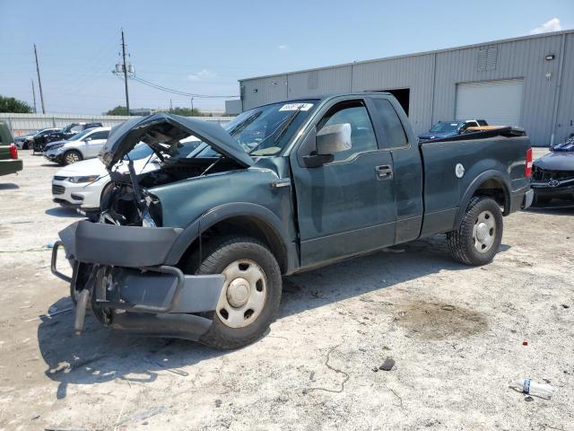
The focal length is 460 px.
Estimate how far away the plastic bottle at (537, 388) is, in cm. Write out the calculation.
Endpoints: (517, 384), (554, 392)
Actual span ≈ 24.8 cm
Span in pixels = √((554 − 517)² + (392 − 384)²) = 38 px
Depth = focal length × actual span ÷ span in pixels = 460 × 24.8 ÷ 38 = 300.2 cm
